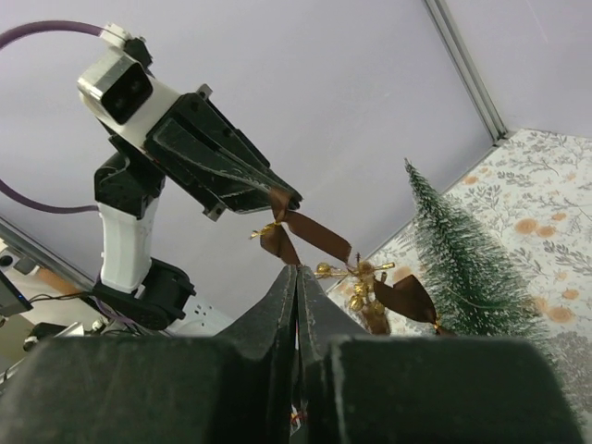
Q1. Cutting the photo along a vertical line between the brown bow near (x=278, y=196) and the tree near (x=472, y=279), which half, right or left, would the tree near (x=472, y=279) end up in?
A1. right

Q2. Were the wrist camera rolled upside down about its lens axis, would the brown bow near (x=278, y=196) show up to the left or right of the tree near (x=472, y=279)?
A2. right

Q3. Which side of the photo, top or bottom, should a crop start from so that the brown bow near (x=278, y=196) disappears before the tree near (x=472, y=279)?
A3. top

